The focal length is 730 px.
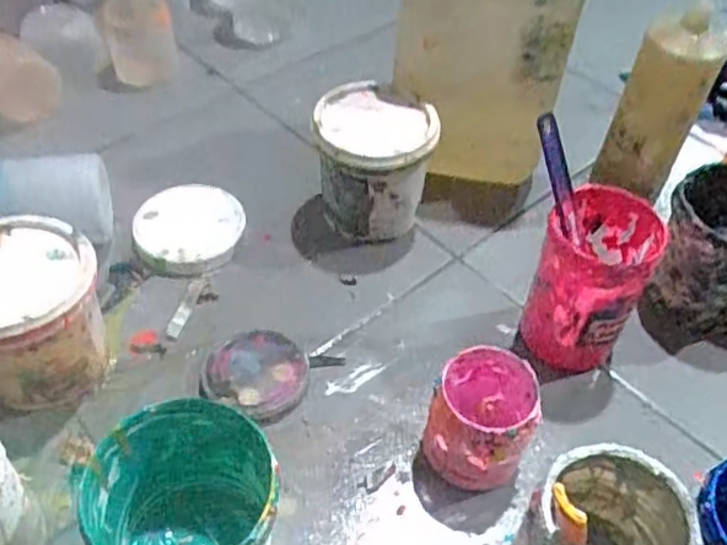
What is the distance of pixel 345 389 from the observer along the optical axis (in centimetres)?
66.6

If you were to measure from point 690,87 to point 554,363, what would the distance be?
30.3 centimetres

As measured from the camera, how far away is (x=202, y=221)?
30.79 inches

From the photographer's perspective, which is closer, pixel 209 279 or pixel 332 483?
pixel 332 483

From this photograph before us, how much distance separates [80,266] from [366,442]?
11.09 inches

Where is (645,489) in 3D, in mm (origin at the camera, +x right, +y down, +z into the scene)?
(197, 152, 512)

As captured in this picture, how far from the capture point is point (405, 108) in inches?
29.71

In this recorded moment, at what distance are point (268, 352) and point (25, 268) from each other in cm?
21.6

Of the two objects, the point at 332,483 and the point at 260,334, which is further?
the point at 260,334

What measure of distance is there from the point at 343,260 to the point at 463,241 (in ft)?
0.43

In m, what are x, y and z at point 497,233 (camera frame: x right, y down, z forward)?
(0.144, -0.041, 0.782)

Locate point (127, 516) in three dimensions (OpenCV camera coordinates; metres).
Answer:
(-0.172, 0.178, 0.533)

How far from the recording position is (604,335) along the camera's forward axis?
0.65 m

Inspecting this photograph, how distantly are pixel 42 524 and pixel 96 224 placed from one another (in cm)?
28.2

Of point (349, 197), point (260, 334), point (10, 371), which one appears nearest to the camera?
point (10, 371)

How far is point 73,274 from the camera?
0.58m

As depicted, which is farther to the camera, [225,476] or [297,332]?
[297,332]

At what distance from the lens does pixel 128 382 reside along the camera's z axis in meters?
0.67

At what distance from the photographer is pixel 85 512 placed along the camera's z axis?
476 millimetres

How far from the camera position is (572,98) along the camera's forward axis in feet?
2.59

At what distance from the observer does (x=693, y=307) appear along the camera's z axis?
2.291ft

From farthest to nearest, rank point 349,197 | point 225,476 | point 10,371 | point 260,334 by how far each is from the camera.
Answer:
point 349,197 > point 260,334 > point 10,371 > point 225,476

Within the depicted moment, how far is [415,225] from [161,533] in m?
0.42
